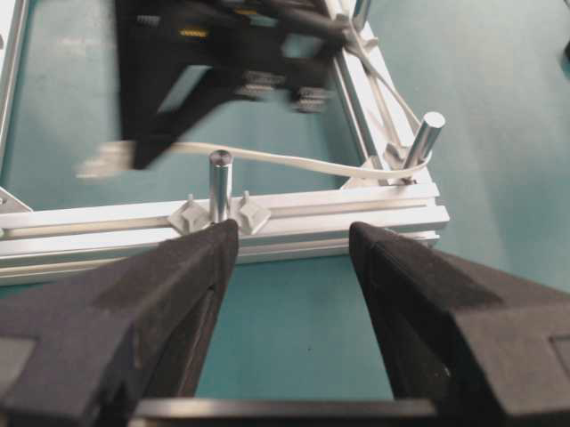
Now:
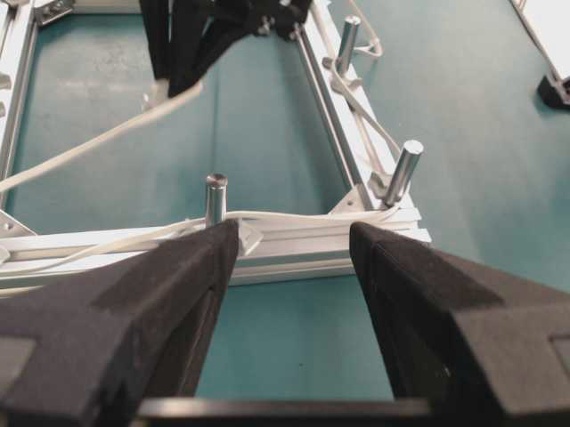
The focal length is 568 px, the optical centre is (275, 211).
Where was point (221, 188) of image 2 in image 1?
[226, 165]
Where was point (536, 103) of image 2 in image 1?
[564, 66]
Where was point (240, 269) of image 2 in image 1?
[247, 248]
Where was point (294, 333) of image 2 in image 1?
[302, 315]
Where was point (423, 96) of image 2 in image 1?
[443, 57]
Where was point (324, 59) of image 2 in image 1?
[338, 16]
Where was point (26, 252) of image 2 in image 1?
[20, 229]
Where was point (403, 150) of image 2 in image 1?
[423, 123]
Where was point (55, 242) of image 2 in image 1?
[51, 219]
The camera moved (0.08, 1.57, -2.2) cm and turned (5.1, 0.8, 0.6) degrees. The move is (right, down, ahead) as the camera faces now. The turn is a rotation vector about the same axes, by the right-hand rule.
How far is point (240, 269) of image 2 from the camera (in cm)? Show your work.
In image 1: (247, 248)
Lens distortion: small
With the camera's turn undone = (247, 248) rotated by (-5.1, -0.8, -0.6) degrees = (239, 300)
Shift in y = 300 - 269 = 31 px
Pixels from centre = 300 - 211 = 89 px
Depth = (focal length × move down - pixels from centre × move ahead) / shift = (568 × 1.57 - 89 × (-2.2)) / 31 = (891.76 - (-195.8)) / 31 = 1087.56 / 31 = 35.1 cm
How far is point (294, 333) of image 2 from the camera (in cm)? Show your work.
In image 1: (302, 315)
Lens distortion: small
With the camera's turn undone = (302, 315) rotated by (-5.1, -0.8, -0.6) degrees = (296, 368)
Shift in y = 368 - 333 = 35 px
Pixels from centre = 368 - 211 = 157 px
Depth = (focal length × move down - pixels from centre × move ahead) / shift = (568 × 1.57 - 157 × (-2.2)) / 35 = (891.76 - (-345.4)) / 35 = 1237.16 / 35 = 35.3 cm
